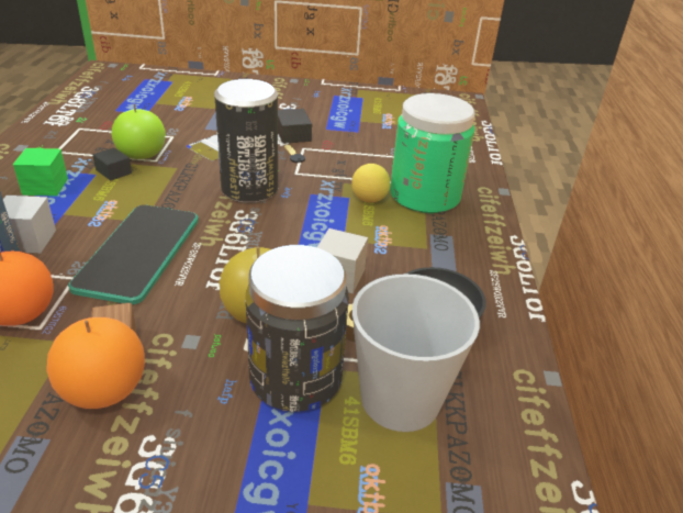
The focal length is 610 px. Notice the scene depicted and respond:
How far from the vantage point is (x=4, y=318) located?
19.14 inches

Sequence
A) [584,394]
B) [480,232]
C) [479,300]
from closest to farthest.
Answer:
[479,300], [480,232], [584,394]

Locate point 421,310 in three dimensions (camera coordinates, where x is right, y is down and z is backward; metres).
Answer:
(0.061, 0.041, -0.465)

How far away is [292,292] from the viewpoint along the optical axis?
401 millimetres

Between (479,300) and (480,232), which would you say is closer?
(479,300)

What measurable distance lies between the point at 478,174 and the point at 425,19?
34.5cm

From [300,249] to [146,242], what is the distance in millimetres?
233

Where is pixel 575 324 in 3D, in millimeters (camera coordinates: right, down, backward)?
(392, 114, -1019)

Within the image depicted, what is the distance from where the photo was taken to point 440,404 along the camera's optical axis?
1.458 ft

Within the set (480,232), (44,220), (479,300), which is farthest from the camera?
(480,232)

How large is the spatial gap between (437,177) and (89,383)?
40.6cm

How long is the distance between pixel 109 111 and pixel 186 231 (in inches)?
13.46

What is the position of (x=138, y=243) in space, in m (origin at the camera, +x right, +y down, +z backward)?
(-0.201, -0.013, -0.602)

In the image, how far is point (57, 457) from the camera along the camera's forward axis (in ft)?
1.364

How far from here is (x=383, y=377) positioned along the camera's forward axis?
0.410 m

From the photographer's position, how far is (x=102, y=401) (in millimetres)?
426

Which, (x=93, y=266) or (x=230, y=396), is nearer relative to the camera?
(x=230, y=396)

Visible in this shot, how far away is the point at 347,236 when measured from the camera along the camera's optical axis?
0.578m

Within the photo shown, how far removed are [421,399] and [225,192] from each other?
36.8 centimetres

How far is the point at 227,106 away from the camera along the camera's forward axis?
2.026ft

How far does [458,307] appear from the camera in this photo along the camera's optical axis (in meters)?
0.443

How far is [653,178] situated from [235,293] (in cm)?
58.9
